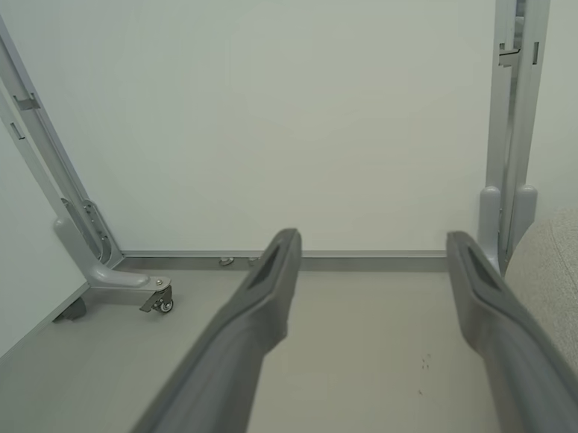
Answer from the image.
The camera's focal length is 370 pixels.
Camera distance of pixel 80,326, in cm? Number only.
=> 102.2
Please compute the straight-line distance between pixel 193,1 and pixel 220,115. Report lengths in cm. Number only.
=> 20.8
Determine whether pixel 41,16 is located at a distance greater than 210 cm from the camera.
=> nope
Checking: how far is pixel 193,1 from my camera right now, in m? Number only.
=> 0.728
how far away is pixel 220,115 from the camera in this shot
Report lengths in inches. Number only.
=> 32.6
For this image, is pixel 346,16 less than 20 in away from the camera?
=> nope
